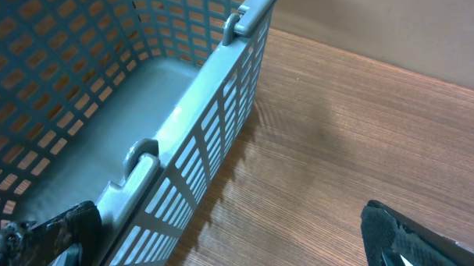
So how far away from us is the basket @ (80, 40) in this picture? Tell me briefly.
The camera depth at the basket is 356 mm.
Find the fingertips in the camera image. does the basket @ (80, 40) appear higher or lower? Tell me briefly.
In the camera image, the basket @ (80, 40) appears higher than the fingertips.
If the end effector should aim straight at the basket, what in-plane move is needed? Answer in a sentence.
The lateral and vertical move bringing the gripper in line with the basket is 216 mm left and 24 mm up.
